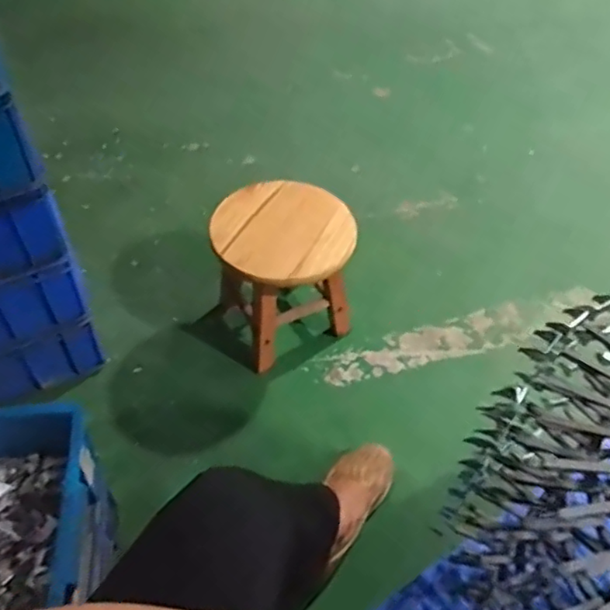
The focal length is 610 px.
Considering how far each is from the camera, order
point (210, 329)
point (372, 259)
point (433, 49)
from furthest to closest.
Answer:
point (433, 49) → point (372, 259) → point (210, 329)

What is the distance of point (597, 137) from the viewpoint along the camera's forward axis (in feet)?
5.54

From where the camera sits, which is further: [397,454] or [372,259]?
[372,259]

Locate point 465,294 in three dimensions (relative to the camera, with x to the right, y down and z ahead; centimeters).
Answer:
(34.4, -2.3, 131.7)

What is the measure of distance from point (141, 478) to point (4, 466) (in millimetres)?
270

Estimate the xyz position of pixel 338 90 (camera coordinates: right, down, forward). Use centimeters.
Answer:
(9.4, -60.0, 167.1)

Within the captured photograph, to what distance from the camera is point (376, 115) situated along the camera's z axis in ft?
5.51

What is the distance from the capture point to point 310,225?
101.9cm

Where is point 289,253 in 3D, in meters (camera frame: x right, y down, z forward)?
(-0.026, -0.084, 0.983)

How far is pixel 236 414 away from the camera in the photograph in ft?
3.50

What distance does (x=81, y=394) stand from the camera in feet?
3.52

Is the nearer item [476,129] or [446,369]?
[446,369]

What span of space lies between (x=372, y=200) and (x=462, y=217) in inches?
11.36

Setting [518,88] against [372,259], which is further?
[518,88]

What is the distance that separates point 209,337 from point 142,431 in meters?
0.24

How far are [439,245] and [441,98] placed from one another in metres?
0.62

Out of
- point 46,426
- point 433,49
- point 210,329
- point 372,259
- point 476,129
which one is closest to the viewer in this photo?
point 46,426

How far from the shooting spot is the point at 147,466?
1005 mm

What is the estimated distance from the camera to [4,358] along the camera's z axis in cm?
99.1

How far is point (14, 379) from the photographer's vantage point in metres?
1.03

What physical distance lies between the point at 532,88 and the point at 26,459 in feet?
5.31

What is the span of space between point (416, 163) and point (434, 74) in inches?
12.95

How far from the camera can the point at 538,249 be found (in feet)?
4.94
